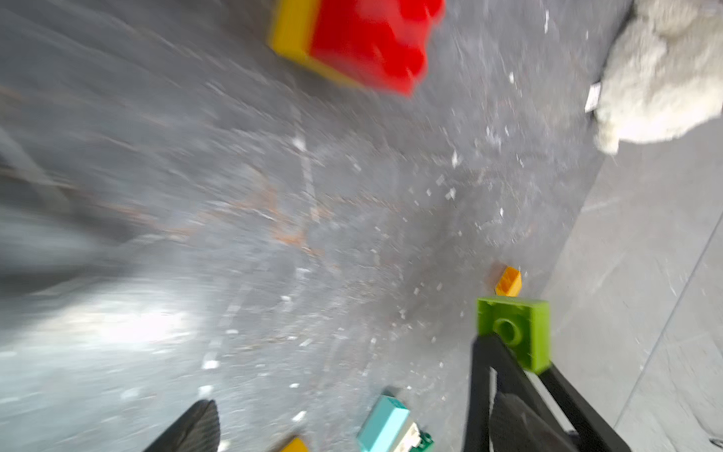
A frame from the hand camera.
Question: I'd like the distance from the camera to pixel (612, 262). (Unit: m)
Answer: Its depth is about 0.633m.

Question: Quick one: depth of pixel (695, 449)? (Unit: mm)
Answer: 526mm from the camera.

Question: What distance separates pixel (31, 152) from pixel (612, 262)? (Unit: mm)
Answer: Close to 783mm.

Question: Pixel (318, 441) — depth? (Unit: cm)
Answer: Pixel (318, 441) sits about 22.5cm away.

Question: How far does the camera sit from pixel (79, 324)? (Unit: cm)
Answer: Roughly 9.9cm.

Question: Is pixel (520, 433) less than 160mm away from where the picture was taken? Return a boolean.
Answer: True

